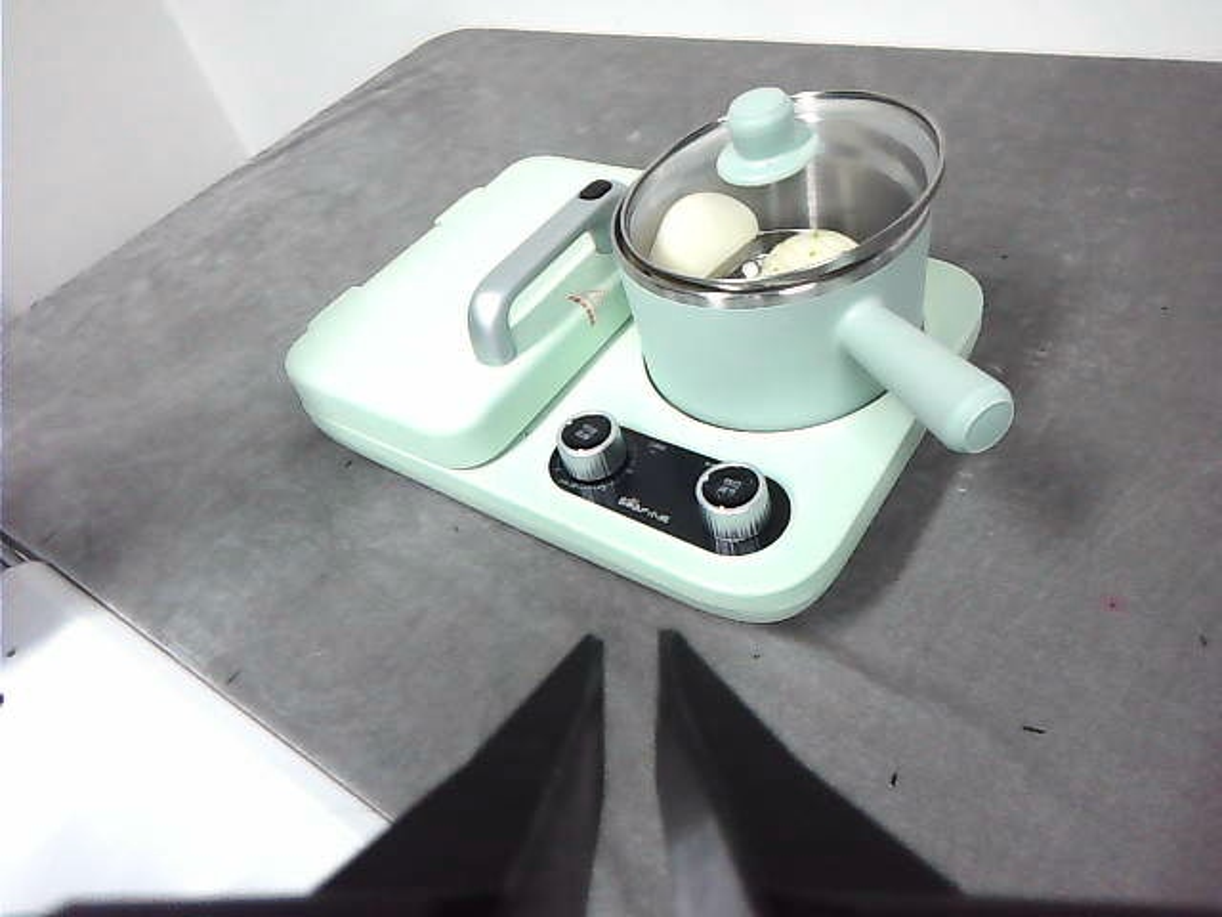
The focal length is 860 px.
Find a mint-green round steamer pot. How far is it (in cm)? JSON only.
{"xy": [772, 354], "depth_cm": 39.8}
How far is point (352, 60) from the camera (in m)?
1.266
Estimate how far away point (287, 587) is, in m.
0.510
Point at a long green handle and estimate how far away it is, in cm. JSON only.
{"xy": [925, 373], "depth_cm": 35.2}
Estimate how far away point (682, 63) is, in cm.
88.9
